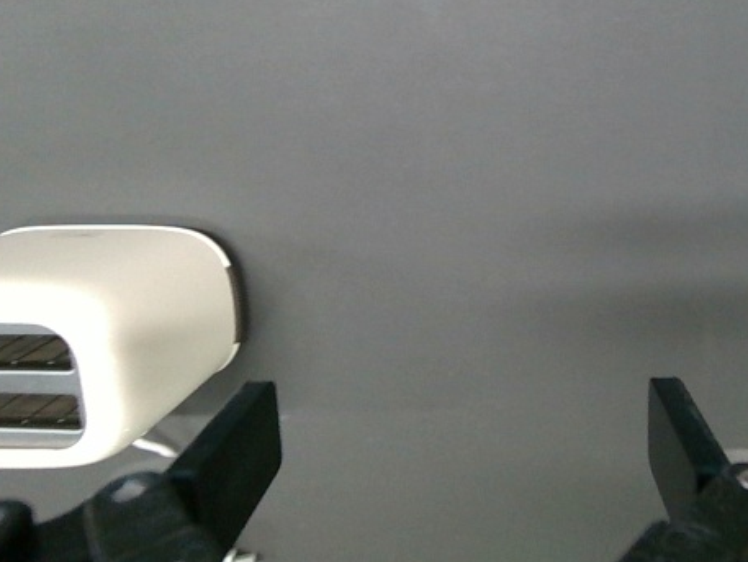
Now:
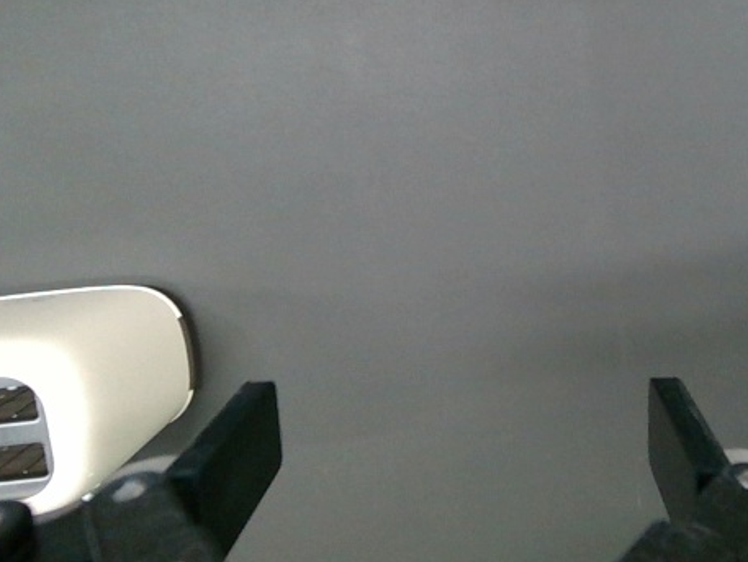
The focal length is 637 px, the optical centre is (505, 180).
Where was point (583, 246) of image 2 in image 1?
[675, 233]
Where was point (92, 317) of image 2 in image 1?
[134, 262]
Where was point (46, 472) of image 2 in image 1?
[79, 425]
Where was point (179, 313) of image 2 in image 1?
[227, 262]
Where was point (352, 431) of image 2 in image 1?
[400, 405]
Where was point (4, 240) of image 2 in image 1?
[54, 166]
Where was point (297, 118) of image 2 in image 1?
[364, 60]
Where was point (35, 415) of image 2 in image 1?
[69, 365]
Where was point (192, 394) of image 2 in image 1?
[237, 347]
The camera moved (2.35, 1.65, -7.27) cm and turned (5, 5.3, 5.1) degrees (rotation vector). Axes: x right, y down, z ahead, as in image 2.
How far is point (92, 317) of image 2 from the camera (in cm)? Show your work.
Same point in image 1: (134, 262)
Lens distortion: small
Corrected for the turn = (134, 262) rotated by (-5, -5.3, -5.1) degrees = (55, 365)
Disparity in y = 365 - 317 = 48 px
Pixels from centre = 365 - 180 = 185 px
Depth = (focal length × move down - pixels from centre × move ahead) / disparity = (637 × 1.65 - 185 × (-7.27)) / 48 = (1051.05 - (-1344.95)) / 48 = 2396 / 48 = 49.9 cm
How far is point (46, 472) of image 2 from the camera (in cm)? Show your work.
Same point in image 1: (79, 425)
Lens distortion: small
Corrected for the turn = (79, 425) rotated by (-5, -5.3, -5.1) degrees = (-4, 556)
Disparity in y = 556 - 472 = 84 px
Pixels from centre = 556 - 180 = 376 px
Depth = (focal length × move down - pixels from centre × move ahead) / disparity = (637 × 1.65 - 376 × (-7.27)) / 84 = (1051.05 - (-2733.52)) / 84 = 3784.57 / 84 = 45.1 cm
